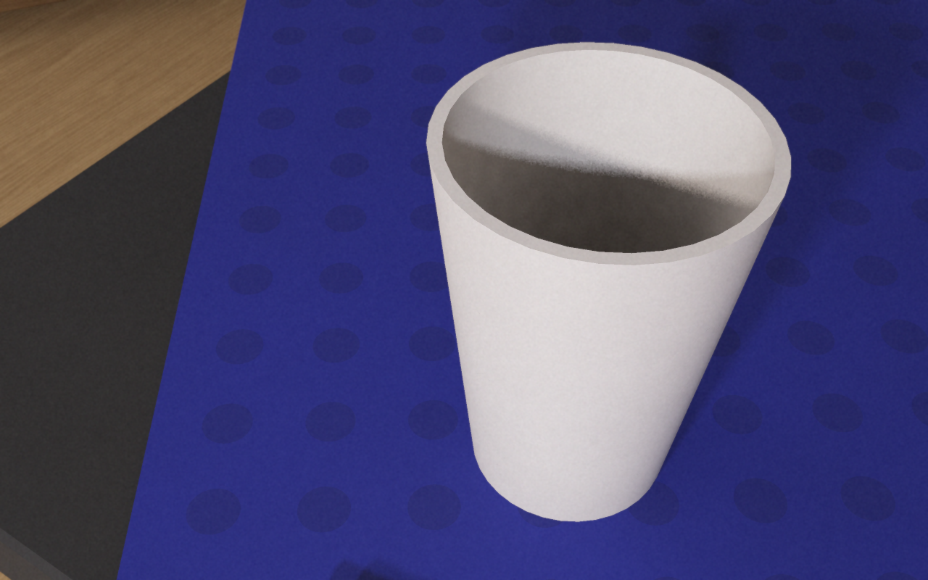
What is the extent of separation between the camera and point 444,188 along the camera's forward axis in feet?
0.633

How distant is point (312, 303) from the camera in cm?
30.5

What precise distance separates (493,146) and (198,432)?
0.109 m

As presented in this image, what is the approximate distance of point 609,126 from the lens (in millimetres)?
237

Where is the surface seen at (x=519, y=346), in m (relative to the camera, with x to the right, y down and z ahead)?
(0.011, 0.011, 0.206)

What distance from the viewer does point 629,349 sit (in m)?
0.199

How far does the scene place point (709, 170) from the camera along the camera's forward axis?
0.748 ft

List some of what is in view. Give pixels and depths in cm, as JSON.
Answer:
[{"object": "cup", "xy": [583, 322], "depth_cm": 19.3}]

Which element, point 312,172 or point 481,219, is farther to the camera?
point 312,172

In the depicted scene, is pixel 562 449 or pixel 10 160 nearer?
pixel 562 449

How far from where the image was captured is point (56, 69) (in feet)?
5.333

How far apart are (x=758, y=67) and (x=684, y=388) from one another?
0.212m

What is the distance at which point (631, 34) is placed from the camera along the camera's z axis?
41.0 cm

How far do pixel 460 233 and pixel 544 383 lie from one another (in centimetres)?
3.7

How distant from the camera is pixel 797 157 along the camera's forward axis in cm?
35.6

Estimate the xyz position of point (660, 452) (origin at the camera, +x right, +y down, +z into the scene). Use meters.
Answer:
(0.045, 0.037, 0.243)

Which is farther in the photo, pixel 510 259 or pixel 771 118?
pixel 771 118

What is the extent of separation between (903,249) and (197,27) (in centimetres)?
155.8
